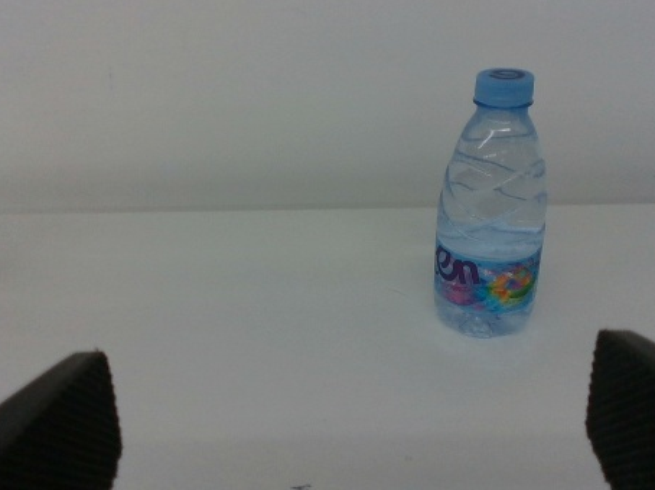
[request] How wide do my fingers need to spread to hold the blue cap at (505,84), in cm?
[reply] Around 3.0 cm across.
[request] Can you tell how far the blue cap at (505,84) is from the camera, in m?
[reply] It's 0.356 m away.
